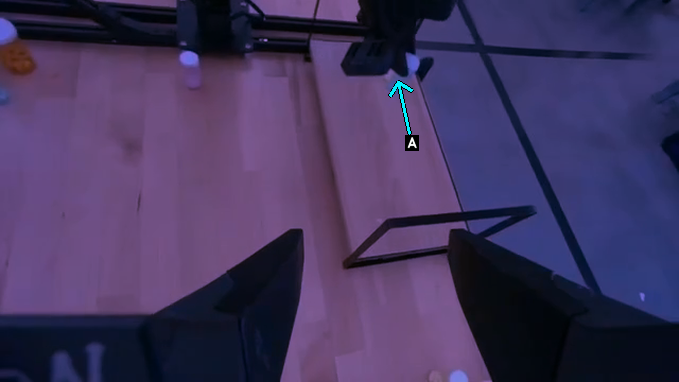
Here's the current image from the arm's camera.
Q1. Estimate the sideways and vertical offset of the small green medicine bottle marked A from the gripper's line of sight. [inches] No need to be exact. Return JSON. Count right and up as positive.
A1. {"right_in": 3, "up_in": 1}

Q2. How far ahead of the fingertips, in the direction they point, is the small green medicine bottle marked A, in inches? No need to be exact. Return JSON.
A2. {"result_in": 17}

